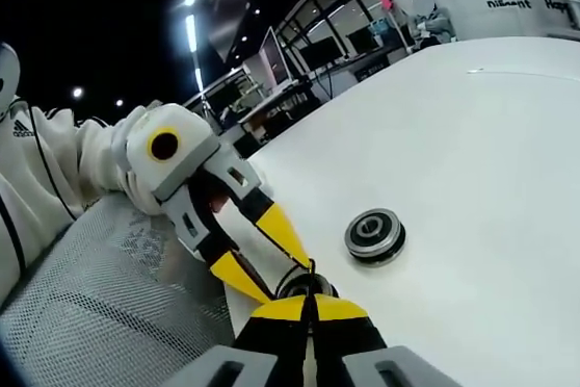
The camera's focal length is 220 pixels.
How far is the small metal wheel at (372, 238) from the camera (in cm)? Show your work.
True size ≈ 3.9 cm
Edge pixels: (351, 253), (399, 221)
Size in pixels = √((399 − 351)² + (253 − 221)²) = 58 px
Distance = focal length × true size / size in pixels = 220 × 3.9 / 58 = 14.8 cm
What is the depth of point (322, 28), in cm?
346.8
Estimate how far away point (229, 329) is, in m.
0.195
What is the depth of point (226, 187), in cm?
16.7
